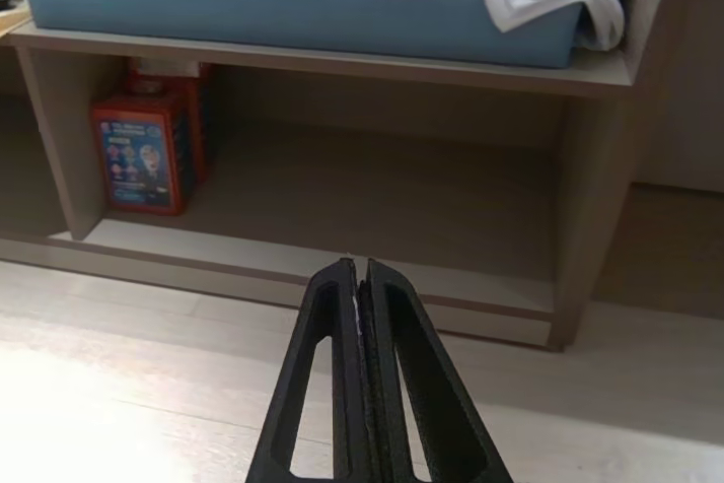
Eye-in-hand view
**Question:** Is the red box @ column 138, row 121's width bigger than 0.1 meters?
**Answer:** yes

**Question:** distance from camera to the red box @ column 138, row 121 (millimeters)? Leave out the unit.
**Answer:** 1077

